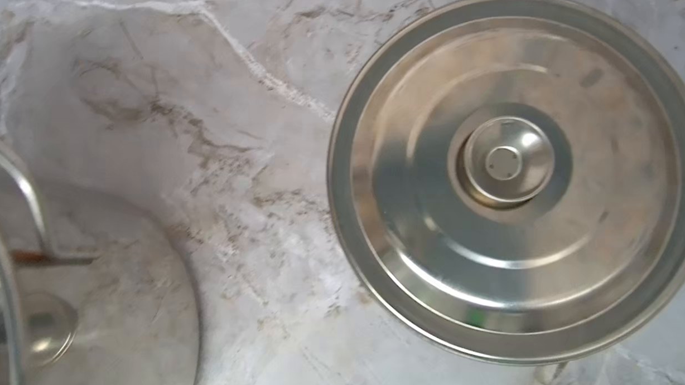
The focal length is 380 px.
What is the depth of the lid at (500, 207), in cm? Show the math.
Real span ≈ 26.4 cm
Opposite edges: (418, 330), (621, 26)
Apparent span = √((621 − 418)² + (330 − 26)²) = 366 px
Distance = focal length × real span / apparent span = 380 × 26.4 / 366 = 27.4 cm
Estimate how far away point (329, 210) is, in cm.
31.0
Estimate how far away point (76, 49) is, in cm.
38.3
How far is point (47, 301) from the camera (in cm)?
17.9
